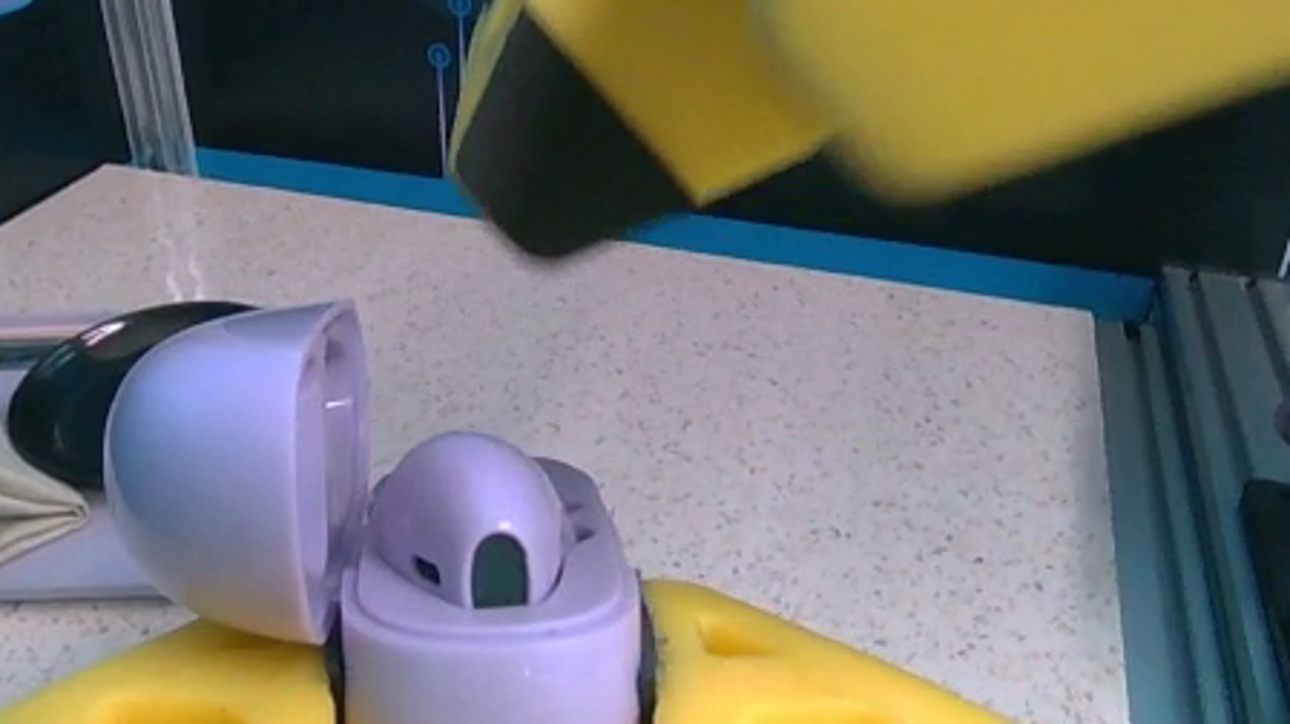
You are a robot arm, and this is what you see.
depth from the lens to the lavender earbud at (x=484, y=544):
7.1 centimetres.
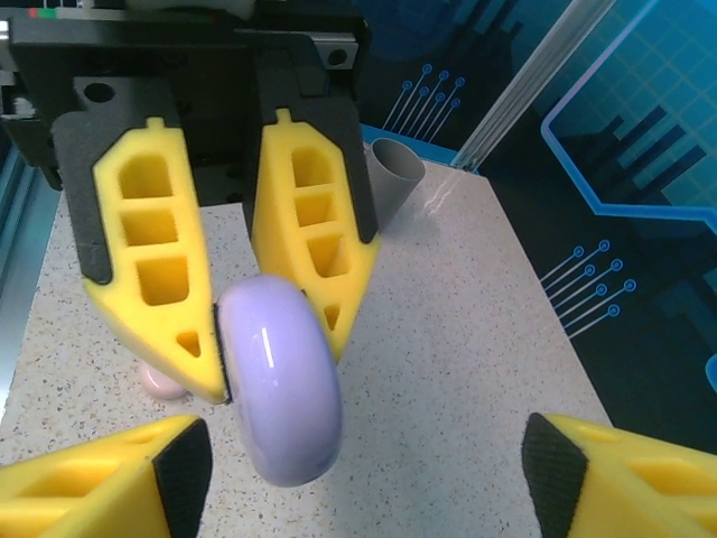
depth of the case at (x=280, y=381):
8.5 centimetres.
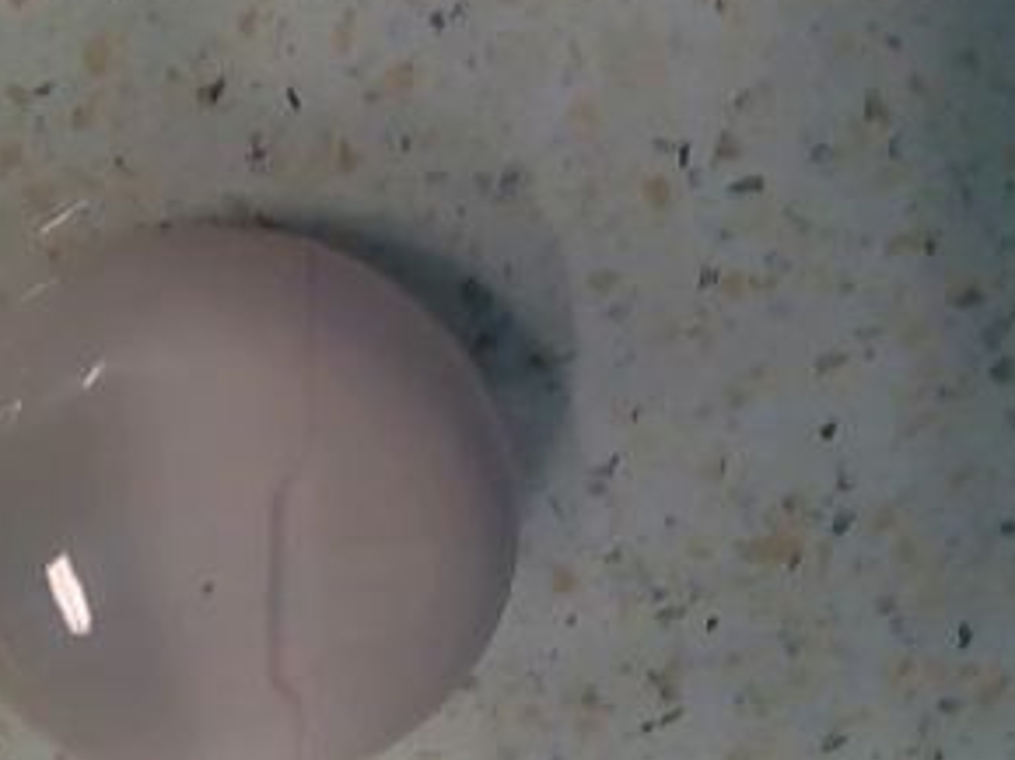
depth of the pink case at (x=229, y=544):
10.8 centimetres.
